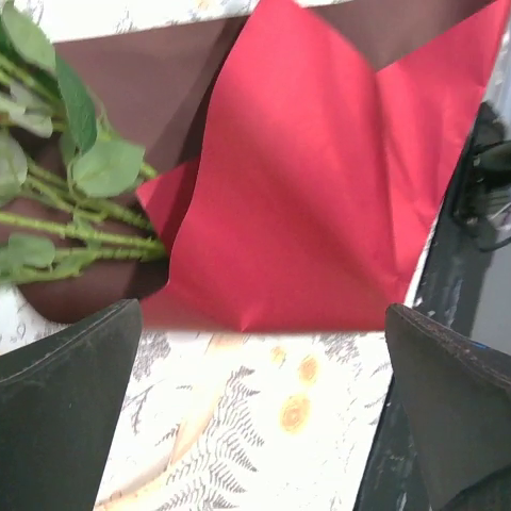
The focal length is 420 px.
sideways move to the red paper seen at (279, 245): right: 12 millimetres
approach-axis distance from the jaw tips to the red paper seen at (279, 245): 148 millimetres
